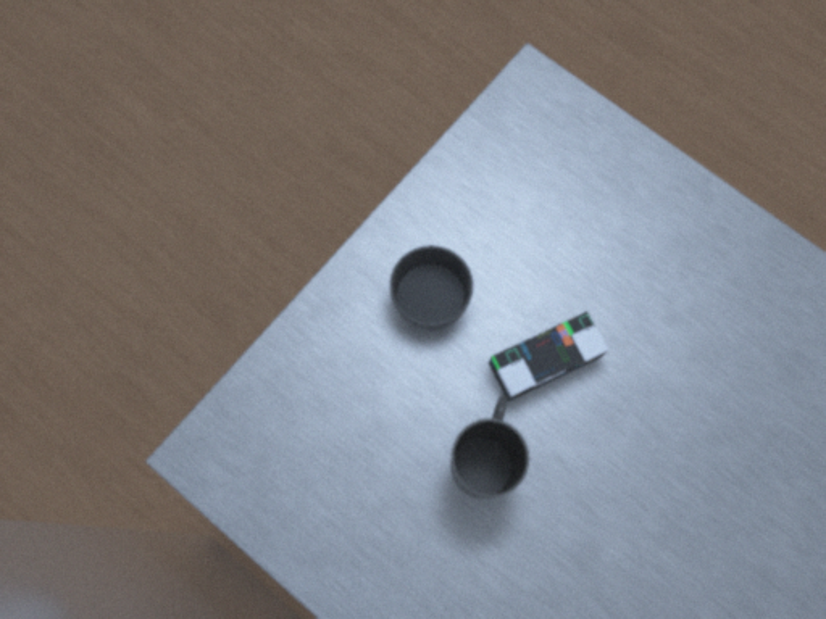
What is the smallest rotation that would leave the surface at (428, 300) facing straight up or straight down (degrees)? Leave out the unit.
0
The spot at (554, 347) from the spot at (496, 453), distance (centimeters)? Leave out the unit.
14.6
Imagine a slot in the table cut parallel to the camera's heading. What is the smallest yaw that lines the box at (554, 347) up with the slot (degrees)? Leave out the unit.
63
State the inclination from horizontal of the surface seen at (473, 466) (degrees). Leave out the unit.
0
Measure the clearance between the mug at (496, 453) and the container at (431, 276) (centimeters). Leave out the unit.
10.8
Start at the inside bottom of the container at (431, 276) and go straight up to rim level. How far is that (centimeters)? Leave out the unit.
4.6
